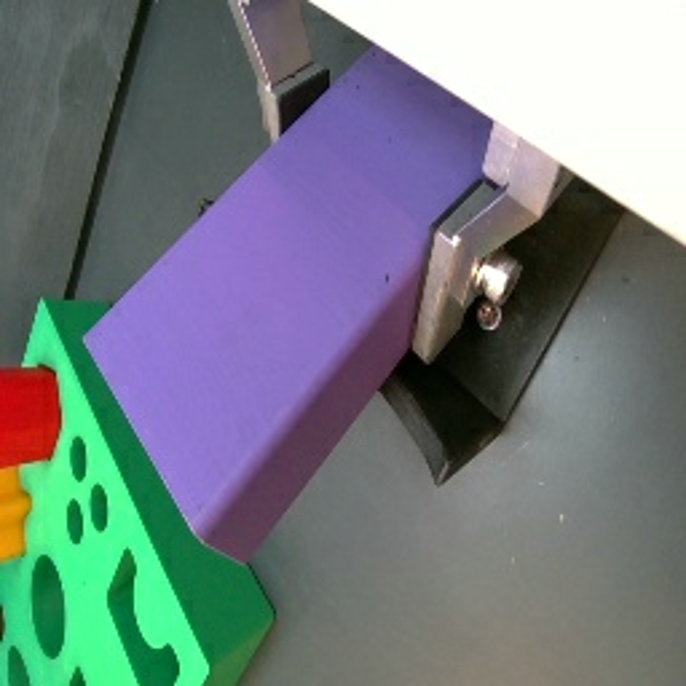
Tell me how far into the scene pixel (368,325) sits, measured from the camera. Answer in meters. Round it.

That's 0.12 meters.

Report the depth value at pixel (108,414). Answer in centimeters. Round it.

It's roughly 27 centimeters from the lens.

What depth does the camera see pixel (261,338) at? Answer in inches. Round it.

It's 5 inches away.

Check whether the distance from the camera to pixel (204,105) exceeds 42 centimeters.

Nope.

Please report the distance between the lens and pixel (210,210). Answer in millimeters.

Somewhere near 137 millimeters.

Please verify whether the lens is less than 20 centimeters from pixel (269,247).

Yep.

